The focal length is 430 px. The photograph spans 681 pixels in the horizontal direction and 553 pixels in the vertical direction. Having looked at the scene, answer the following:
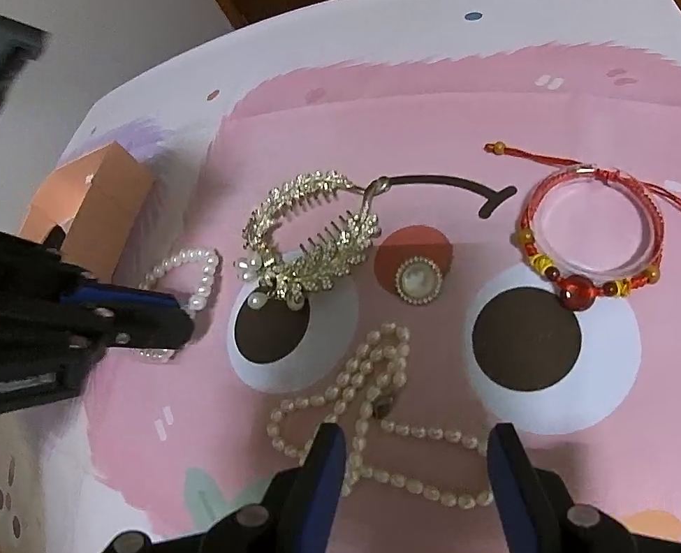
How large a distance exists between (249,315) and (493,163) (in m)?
0.135

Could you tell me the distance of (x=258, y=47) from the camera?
0.341m

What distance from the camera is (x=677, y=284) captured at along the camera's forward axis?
4.98 inches

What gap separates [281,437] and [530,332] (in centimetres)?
10.7

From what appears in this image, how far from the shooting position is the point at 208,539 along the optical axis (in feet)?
0.220

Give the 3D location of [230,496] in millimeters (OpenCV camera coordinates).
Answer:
(-51, 92, 163)

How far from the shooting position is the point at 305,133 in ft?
0.815

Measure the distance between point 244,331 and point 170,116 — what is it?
9.97 inches

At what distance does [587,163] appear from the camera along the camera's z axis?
6.54 inches

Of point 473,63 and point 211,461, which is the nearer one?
point 211,461

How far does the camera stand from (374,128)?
22.7 cm

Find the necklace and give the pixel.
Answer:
(366, 401)

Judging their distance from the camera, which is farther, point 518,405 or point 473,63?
point 473,63

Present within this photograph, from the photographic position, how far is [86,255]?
0.249 m

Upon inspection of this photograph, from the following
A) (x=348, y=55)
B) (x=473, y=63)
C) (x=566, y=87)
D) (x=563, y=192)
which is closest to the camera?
(x=563, y=192)

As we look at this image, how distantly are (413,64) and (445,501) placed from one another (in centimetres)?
24.2

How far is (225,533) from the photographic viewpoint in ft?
0.226

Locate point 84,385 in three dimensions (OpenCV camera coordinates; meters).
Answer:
(-0.171, 0.064, 0.237)
